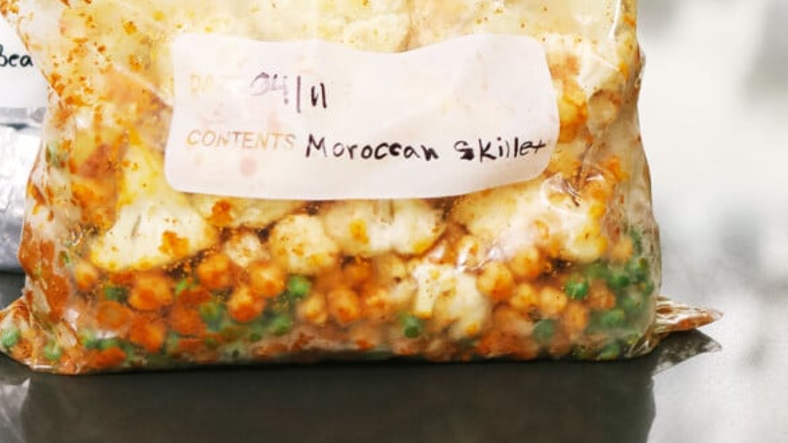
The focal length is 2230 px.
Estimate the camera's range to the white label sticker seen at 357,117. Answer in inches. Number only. 29.6
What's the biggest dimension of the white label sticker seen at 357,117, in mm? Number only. 130
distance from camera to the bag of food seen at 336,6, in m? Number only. 0.756
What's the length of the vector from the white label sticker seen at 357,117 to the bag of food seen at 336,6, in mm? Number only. 38
